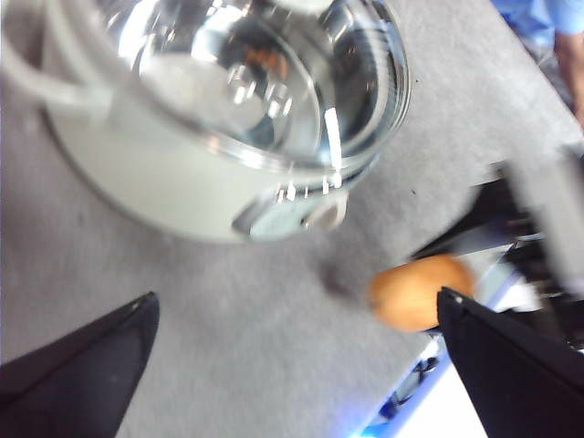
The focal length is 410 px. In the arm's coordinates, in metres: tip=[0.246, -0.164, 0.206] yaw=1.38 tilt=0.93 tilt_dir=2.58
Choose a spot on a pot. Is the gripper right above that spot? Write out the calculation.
Pot: at (183, 182)
Where the gripper would land: (173, 379)
Gap right in the image ≈ -0.027 m (as if seen from straight overhead; perspective puts the point's pixel right of the landing spot)
Gap up in the image ≈ 0.095 m
Image right, in the arm's axes = (cos(yaw), sin(yaw)) = (cos(1.38), sin(1.38)) = (0.190, 0.982)
Image up, in the arm's axes = (-sin(yaw), cos(yaw)) = (-0.982, 0.190)
Move = gap right · image right + gap up · image up = -0.027 · (0.190, 0.982) + 0.095 · (-0.982, 0.190) = (-0.098, -0.008) m
New position = tip + move = (0.246, -0.164) + (-0.098, -0.008) = (0.148, -0.172) m
Distance to move = √((-0.098)² + (-0.008)²) = 0.098 m
Lined up (within 0.02 m)? 0.098 ≥ 0.02, so no
